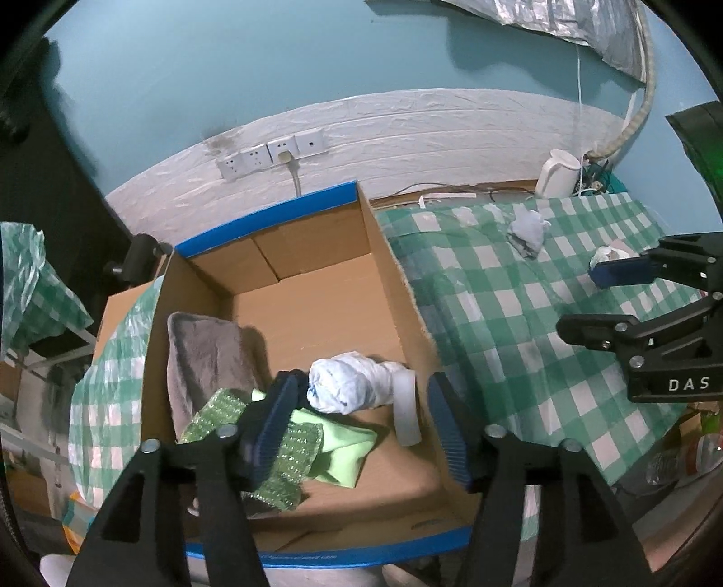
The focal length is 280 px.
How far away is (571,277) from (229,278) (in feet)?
1.515

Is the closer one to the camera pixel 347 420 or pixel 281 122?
pixel 347 420

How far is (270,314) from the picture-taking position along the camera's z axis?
32.6cm

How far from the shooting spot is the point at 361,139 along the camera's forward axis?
0.722m

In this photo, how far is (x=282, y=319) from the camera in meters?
0.320

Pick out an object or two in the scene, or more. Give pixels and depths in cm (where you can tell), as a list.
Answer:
- grey towel [204, 352]: 22.8 cm
- white kettle [558, 174]: 65.4 cm
- light green cloth [344, 447]: 20.3 cm
- grey cloth ball [527, 230]: 28.7 cm
- blue-edged cardboard box [393, 276]

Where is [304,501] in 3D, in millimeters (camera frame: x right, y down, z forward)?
(-51, 182, 205)

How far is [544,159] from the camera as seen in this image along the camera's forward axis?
792mm

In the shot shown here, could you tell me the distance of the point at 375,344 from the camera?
0.285 meters

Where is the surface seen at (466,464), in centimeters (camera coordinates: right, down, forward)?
(3.1, 4.6, 6.6)

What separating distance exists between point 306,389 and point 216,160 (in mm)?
798

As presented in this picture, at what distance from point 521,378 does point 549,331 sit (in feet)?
0.255

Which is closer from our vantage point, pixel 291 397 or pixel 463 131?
pixel 291 397

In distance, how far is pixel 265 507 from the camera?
0.160 metres

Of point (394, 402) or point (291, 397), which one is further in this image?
point (394, 402)

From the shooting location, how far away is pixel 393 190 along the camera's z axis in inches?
35.44

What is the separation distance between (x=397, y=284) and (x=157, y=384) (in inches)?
8.74

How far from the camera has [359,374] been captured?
0.208 m
